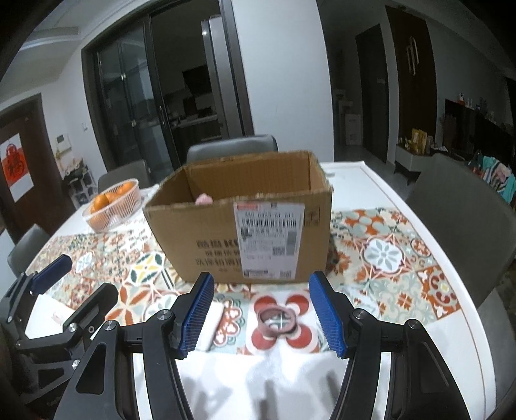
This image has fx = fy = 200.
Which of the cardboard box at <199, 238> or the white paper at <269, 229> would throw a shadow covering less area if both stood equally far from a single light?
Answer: The white paper.
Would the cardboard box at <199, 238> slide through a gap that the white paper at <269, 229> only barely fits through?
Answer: No.
